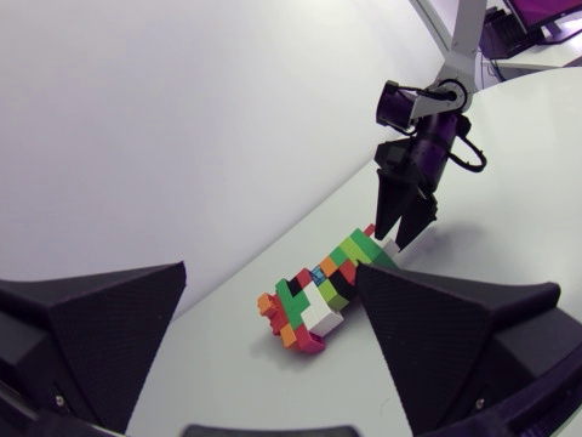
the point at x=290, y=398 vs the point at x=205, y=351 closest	The point at x=290, y=398.
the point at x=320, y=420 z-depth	0.234 m.
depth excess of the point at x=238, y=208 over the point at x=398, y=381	0.639 m.
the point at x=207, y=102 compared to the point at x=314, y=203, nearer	The point at x=207, y=102.
